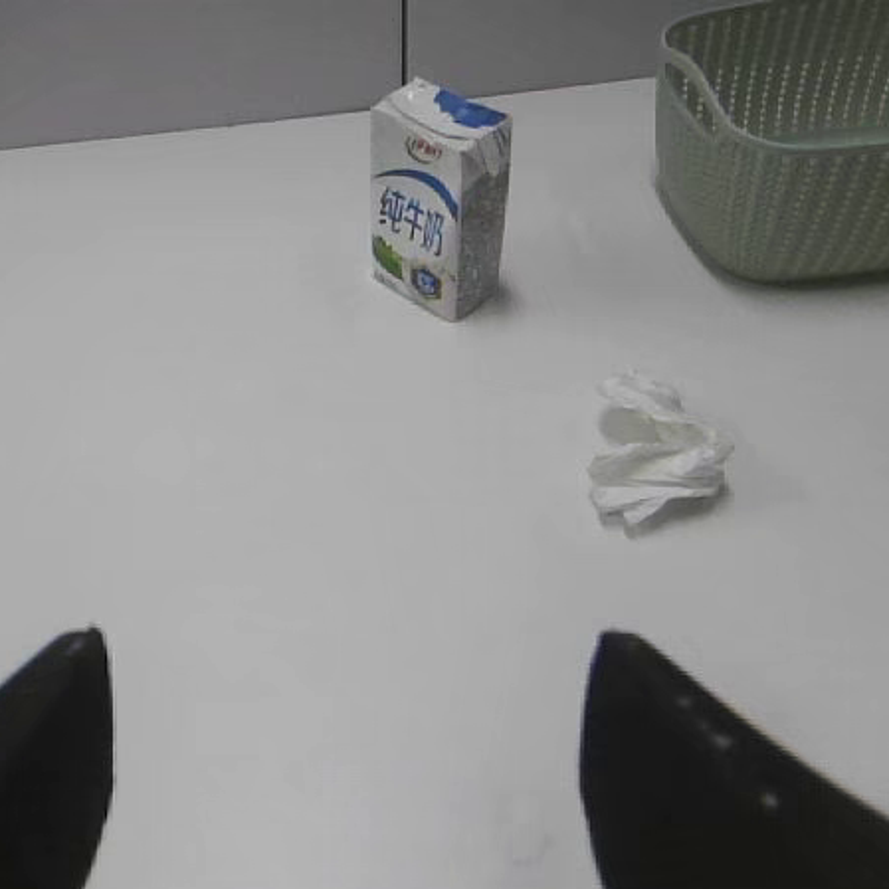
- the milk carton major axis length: 4.4 inches.
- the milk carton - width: 2.7 inches.
